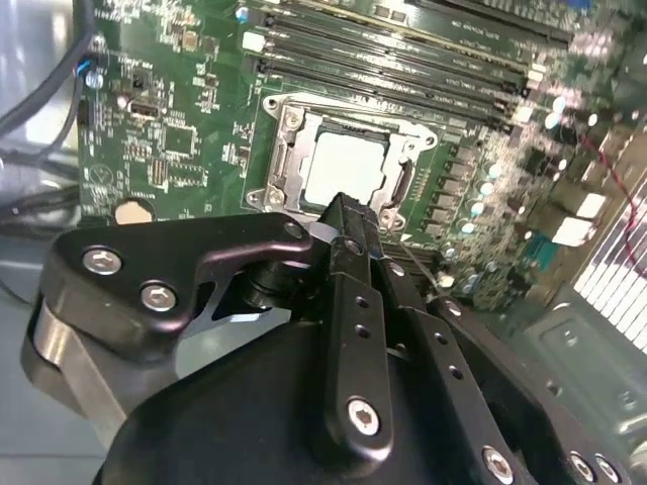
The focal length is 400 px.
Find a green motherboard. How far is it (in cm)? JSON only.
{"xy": [443, 111], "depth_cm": 23.1}
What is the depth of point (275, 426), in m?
0.064
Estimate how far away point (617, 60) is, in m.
0.230
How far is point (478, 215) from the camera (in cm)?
27.0
